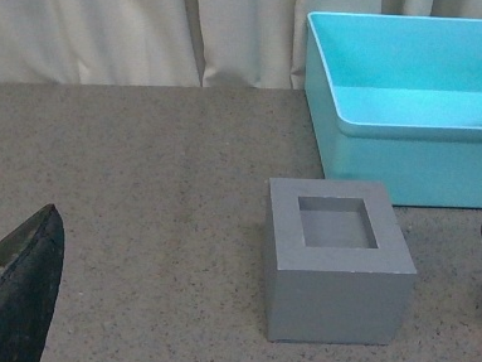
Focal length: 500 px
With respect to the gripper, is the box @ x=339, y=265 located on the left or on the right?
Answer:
right
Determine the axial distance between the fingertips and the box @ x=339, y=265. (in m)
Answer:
0.159
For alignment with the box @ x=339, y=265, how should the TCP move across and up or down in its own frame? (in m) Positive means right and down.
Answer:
[0.068, 0.176]
